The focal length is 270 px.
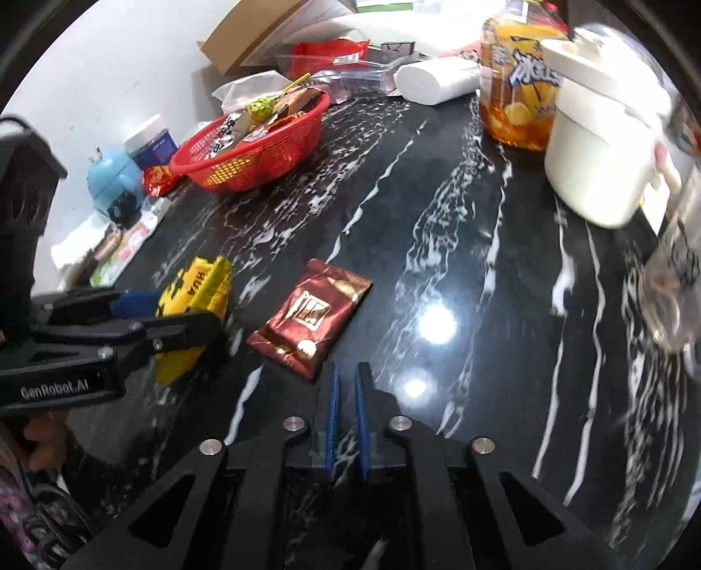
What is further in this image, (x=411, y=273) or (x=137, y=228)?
(x=137, y=228)

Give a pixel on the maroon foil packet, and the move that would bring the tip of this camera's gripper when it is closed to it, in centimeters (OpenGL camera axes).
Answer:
(311, 316), offset (-1.9, 2.8, -1.3)

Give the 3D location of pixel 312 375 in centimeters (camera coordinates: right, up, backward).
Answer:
(-1.6, -3.7, -13.0)

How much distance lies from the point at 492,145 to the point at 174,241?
0.339m

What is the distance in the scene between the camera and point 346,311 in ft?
0.468

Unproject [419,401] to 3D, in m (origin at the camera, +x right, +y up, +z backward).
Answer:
(0.035, -0.048, -0.117)

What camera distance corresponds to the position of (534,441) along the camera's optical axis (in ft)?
0.302

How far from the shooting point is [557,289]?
0.418 ft

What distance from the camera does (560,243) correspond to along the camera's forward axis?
0.469ft

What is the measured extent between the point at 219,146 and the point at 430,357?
10.90 inches

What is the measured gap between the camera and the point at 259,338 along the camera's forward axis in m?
0.147

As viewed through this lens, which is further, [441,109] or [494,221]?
[441,109]

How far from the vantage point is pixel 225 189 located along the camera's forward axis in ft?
0.726

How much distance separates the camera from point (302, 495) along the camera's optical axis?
0.334 ft

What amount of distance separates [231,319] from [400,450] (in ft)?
0.435

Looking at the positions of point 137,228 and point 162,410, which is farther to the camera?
point 137,228

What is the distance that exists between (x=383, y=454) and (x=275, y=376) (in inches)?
3.32

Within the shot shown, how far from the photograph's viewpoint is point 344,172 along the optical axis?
22.2 centimetres
